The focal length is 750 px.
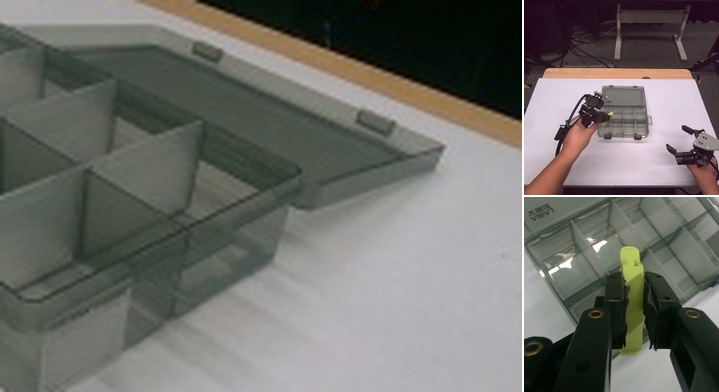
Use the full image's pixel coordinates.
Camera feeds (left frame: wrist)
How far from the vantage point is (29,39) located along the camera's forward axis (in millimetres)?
345

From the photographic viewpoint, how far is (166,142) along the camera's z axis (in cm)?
28.5

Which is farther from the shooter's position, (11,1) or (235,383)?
(11,1)

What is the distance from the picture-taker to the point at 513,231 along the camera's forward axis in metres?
0.364

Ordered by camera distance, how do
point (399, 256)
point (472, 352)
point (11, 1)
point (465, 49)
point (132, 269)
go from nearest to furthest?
point (132, 269) < point (472, 352) < point (399, 256) < point (11, 1) < point (465, 49)

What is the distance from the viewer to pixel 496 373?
27.1 centimetres

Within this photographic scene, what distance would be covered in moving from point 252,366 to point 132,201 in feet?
0.219

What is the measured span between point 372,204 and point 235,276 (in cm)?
10.4

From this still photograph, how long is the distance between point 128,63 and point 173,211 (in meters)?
0.165

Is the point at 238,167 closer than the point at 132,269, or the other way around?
the point at 132,269

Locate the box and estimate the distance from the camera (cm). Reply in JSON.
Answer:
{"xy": [77, 290], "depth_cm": 19.4}

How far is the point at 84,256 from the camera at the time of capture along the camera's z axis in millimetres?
268

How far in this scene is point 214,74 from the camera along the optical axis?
1.478 ft

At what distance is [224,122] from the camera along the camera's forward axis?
40.0 cm

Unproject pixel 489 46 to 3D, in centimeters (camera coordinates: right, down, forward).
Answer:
(48.5, -32.2, 179.6)

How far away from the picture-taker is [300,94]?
0.440 m

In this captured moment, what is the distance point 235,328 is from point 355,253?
0.261 feet

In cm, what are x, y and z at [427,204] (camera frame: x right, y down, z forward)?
(7.5, 0.5, 37.0)
